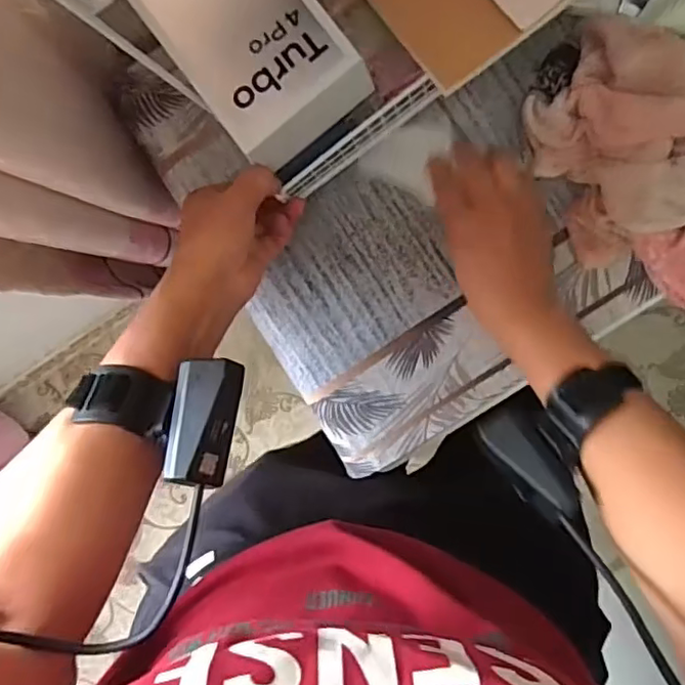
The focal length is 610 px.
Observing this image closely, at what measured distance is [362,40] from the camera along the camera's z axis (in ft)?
1.536

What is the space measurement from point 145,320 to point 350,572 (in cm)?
18.8

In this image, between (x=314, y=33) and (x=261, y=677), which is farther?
(x=314, y=33)

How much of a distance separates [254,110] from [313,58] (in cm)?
4.9

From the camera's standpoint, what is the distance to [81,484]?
33.8 cm

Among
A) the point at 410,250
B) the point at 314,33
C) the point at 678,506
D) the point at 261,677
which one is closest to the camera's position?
the point at 261,677

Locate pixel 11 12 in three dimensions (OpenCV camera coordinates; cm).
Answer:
(-21.0, -21.1, 38.3)

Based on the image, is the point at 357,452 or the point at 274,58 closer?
the point at 274,58

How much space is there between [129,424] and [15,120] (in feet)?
0.682

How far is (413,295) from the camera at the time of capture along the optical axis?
0.492 m

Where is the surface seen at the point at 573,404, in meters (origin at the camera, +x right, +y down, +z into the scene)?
(0.143, 0.037, 0.373)

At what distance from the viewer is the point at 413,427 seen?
19.98 inches

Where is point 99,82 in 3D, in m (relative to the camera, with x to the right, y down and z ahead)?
(-0.195, -0.212, 0.488)

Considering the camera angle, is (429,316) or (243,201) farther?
(429,316)

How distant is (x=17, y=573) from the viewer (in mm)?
312

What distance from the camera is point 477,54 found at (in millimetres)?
399

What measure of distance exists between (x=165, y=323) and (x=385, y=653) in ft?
0.716

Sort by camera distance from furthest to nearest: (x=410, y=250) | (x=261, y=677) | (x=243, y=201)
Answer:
(x=410, y=250), (x=243, y=201), (x=261, y=677)

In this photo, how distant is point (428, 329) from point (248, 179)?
0.188 metres

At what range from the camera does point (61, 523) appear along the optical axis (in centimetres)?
33.0

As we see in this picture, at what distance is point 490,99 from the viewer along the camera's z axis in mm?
462

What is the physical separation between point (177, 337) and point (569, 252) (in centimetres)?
30.1

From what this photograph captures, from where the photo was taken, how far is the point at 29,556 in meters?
0.317
